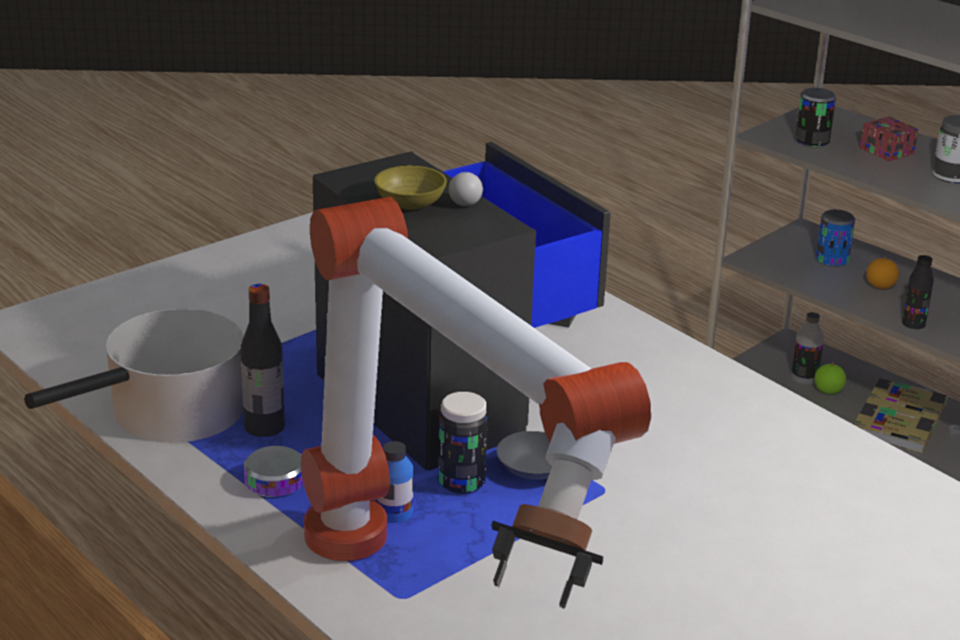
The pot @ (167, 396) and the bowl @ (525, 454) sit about 0.5 m from each other.
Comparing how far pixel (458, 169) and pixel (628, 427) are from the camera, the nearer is pixel (628, 427).
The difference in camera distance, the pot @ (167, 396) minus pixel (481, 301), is 0.5 m.
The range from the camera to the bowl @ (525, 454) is 2.4 m.
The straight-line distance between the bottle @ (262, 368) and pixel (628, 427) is 0.8 m.
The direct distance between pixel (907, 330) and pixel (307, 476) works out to 1.7 m.
